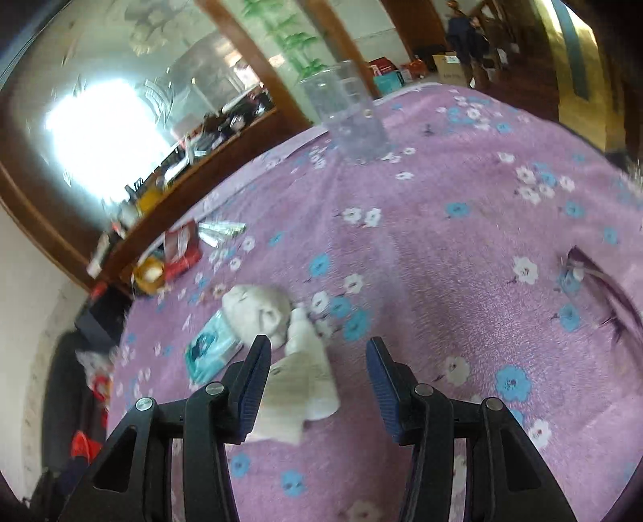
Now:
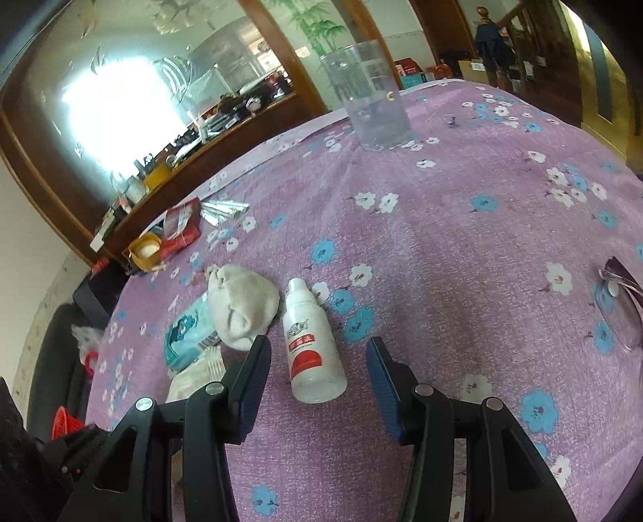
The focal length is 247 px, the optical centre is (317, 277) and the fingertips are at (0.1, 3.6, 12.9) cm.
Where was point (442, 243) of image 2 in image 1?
[421, 250]
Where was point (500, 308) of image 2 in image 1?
[473, 302]
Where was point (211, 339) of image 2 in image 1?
[232, 349]
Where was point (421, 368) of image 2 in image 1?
[408, 356]
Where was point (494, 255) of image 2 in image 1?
[466, 256]
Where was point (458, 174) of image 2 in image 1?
[434, 183]
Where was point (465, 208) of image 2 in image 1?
[441, 216]
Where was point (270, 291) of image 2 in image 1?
[282, 303]
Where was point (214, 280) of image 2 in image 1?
[229, 297]
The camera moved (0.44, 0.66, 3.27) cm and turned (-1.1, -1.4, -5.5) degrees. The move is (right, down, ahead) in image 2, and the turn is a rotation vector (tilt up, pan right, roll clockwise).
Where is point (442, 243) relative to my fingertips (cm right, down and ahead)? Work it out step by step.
Match in image 1: (421, 250)
Lens distortion: too large to triangulate
Depth ≈ 16.3 cm
Right of the camera ≈ 9.2 cm
Down from the camera ≈ -2.4 cm
Offset = (right, down, depth) − fingertips = (9.2, -2.4, 16.3) − (0.1, 3.6, 12.9) = (9.1, -6.0, 3.4) cm
Between the fingers? no
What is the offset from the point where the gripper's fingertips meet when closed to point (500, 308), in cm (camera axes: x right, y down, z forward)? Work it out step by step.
Match in image 1: (473, 302)
Lens distortion: too large to triangulate
Depth ≈ 11.5 cm
Right of the camera ≈ 10.8 cm
Down from the camera ≈ 1.9 cm
Offset = (right, down, depth) − fingertips = (10.8, 1.9, 11.5) − (0.1, 3.6, 12.9) = (10.7, -1.7, -1.4) cm
Between the fingers? no
